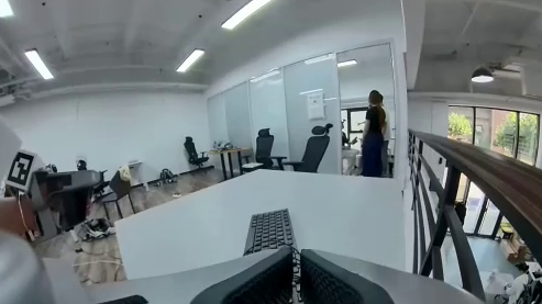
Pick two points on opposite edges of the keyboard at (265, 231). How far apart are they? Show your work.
Physical span ≈ 12.4 cm
Opposite edges: (247, 235), (291, 226)
Span in pixels = √((291 - 247)² + (235 - 226)²) = 45 px
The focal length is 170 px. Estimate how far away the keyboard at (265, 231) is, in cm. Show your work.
Depth = focal length × physical span / span in pixels = 170 × 12.4 / 45 = 46.8 cm
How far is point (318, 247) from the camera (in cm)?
38.8
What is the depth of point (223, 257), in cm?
37.2
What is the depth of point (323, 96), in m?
2.765
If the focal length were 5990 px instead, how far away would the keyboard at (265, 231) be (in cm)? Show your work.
Depth = focal length × physical span / span in pixels = 5990 × 12.4 / 45 = 1650.6 cm
